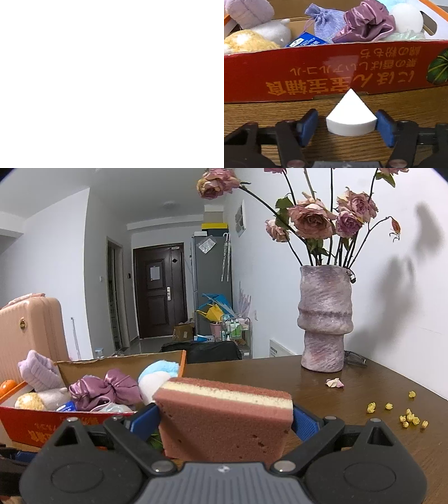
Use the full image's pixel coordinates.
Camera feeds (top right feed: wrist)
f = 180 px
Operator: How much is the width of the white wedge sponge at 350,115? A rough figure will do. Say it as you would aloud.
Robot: thirty-seven millimetres
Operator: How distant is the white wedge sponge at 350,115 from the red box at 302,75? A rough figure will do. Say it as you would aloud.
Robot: fifty-seven millimetres
